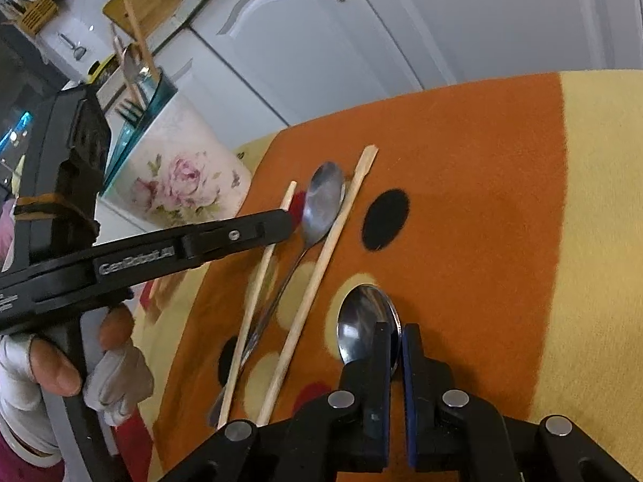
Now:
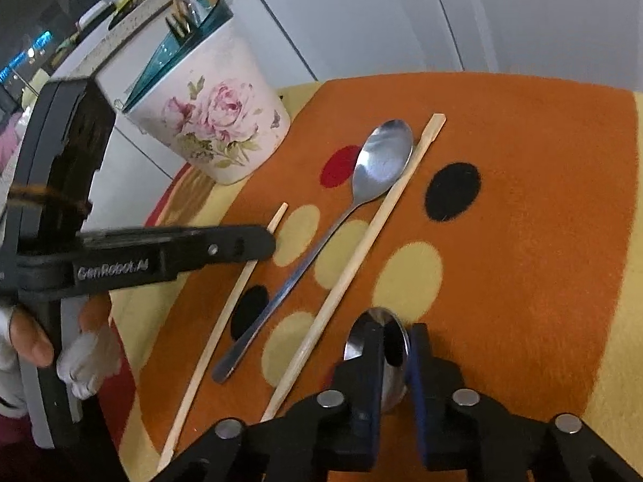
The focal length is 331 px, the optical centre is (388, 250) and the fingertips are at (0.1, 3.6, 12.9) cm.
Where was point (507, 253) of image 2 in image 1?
[437, 270]
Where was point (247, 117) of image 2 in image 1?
[207, 182]
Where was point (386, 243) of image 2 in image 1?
[331, 280]
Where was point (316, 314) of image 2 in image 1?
[280, 354]
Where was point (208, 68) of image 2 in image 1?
[162, 145]
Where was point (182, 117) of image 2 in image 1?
[149, 193]
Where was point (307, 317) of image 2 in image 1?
[274, 357]
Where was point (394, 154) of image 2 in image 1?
[330, 195]
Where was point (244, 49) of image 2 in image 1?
[193, 119]
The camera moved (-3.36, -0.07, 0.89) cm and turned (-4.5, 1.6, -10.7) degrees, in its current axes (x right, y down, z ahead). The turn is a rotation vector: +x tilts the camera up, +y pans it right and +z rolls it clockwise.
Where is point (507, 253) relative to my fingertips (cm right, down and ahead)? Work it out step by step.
In image 1: (437, 270)
Lens distortion: small
With the camera's turn undone = (437, 270) rotated by (4.5, -1.6, 10.7) degrees = (425, 252)
Parallax in x = 425 - 507 = -82 px
Pixels from centre = 425 - 388 = 37 px
Depth = (focal length * move right - pixels from centre * move ahead) / parallax = (331 * (-3.36) - 37 * 0.89) / (-82) = (-1112.16 - 32.93) / (-82) = -1145.09 / (-82) = 14.0 cm
Right of the camera ~ 5.2 cm
Down from the camera ~ 0.2 cm
Offset = (right, down, depth) - fingertips = (5.2, 0.2, 14.0) - (0.1, 3.6, 12.9) = (5.1, -3.4, 1.1) cm
Is that point where the fingertips would close? no
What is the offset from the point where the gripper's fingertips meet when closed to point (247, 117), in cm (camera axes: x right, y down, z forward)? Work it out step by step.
In image 1: (207, 182)
Lens distortion: too large to triangulate
Depth ~ 21.7 cm
Right of the camera ~ -10.6 cm
Down from the camera ~ -9.9 cm
Offset = (right, down, depth) - fingertips = (-10.6, -9.9, 21.7) - (0.1, 3.6, 12.9) = (-10.7, -13.5, 8.8) cm
Is that point where the fingertips would close? no
